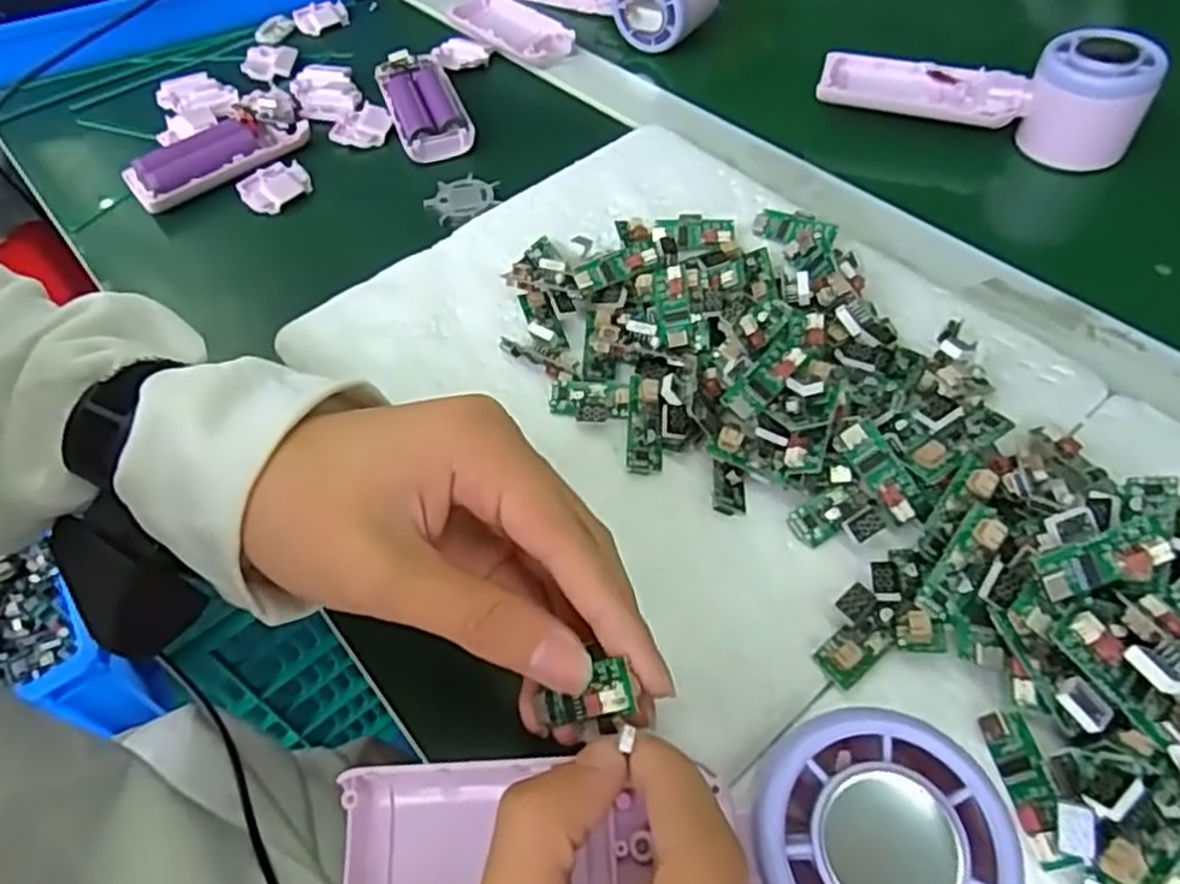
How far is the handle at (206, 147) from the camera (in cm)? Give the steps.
Edges: (135, 199), (294, 107)
True span ~ 11.0 cm
Span in pixels = sqrt((294 - 135)**2 + (199 - 107)**2) = 184 px
Focal length ~ 790 px
Depth = focal length * true span / span in pixels = 790 * 11.0 / 184 = 47.2 cm
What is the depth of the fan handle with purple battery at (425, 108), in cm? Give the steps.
Edges: (401, 50), (448, 160)
True span ~ 7.6 cm
Span in pixels = sqrt((448 - 401)**2 + (160 - 50)**2) = 120 px
Depth = focal length * true span / span in pixels = 790 * 7.6 / 120 = 50.0 cm
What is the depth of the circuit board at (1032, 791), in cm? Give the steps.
Edges: (997, 711), (1063, 869)
True span ~ 4.9 cm
Span in pixels = sqrt((1063 - 997)**2 + (869 - 711)**2) = 171 px
Depth = focal length * true span / span in pixels = 790 * 4.9 / 171 = 22.6 cm
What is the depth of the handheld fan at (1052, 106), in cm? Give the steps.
Edges: (815, 95), (1156, 95)
True span ~ 19.1 cm
Span in pixels = 1156 - 815 = 341 px
Depth = focal length * true span / span in pixels = 790 * 19.1 / 341 = 44.2 cm
